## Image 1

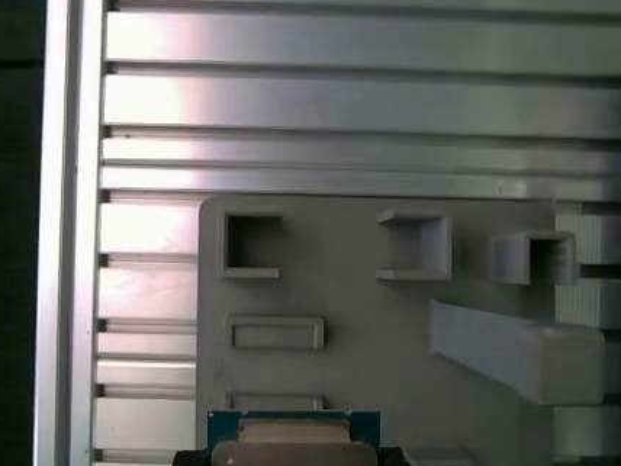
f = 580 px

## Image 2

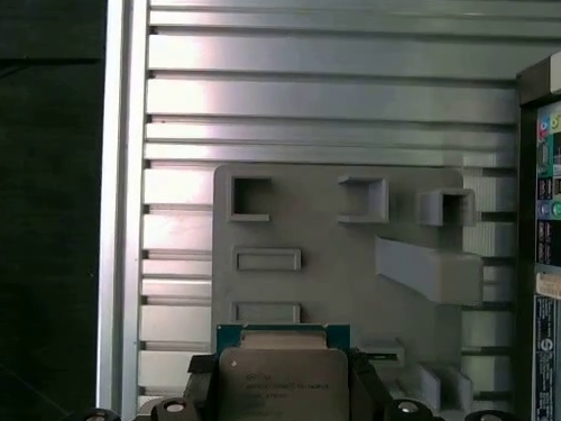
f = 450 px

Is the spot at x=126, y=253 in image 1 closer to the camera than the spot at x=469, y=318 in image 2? yes
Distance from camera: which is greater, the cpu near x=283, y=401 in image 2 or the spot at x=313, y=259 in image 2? the spot at x=313, y=259 in image 2
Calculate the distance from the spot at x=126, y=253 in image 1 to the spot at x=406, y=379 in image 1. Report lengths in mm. 186 millimetres
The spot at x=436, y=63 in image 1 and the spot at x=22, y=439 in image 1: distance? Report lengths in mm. 1140 millimetres
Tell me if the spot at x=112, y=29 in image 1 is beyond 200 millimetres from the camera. yes
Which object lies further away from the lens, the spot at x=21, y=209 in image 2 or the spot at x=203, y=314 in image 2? the spot at x=21, y=209 in image 2
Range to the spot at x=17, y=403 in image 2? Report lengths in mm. 1188 millimetres
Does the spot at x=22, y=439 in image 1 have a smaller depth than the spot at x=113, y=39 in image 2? no
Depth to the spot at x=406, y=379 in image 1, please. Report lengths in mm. 350 millimetres
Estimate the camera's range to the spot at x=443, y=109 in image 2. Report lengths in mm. 400 millimetres
